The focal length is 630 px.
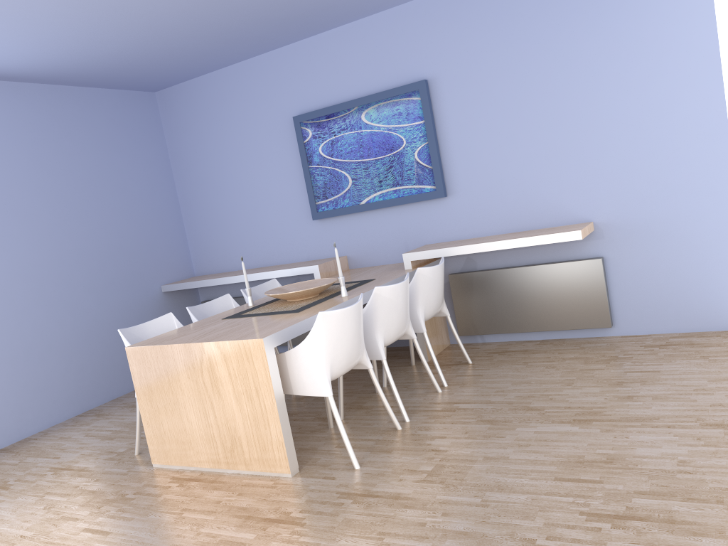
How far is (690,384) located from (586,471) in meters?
1.12

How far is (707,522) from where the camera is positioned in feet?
7.03

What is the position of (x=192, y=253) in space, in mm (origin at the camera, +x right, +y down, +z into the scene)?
(-1735, -198, 6370)

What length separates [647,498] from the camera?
236cm

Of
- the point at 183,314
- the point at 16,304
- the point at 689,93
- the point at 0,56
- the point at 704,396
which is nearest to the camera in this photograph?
the point at 704,396

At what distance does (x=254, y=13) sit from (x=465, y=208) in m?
2.09

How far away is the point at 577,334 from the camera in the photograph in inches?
183

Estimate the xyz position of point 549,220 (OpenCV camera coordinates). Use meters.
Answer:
(1.35, -0.39, 4.60)

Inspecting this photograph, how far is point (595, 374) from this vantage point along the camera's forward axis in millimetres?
3814

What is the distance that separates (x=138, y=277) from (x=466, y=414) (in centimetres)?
356

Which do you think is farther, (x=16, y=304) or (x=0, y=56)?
(x=16, y=304)

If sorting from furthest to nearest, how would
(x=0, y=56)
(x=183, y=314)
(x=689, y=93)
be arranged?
(x=183, y=314) > (x=0, y=56) > (x=689, y=93)

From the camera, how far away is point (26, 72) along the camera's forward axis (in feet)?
15.7

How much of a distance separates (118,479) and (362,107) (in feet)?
10.6

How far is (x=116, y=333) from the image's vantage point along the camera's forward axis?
18.1 ft

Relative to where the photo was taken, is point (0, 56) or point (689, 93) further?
point (0, 56)

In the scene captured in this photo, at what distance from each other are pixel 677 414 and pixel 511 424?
31.0 inches

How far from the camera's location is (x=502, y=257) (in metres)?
4.82

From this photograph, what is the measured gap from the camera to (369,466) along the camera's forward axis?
3.11 m

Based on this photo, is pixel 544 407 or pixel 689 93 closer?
pixel 544 407

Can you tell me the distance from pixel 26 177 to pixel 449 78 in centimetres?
339

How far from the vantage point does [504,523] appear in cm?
237

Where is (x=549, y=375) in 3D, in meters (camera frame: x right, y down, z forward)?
(1.16, 0.64, 3.94)
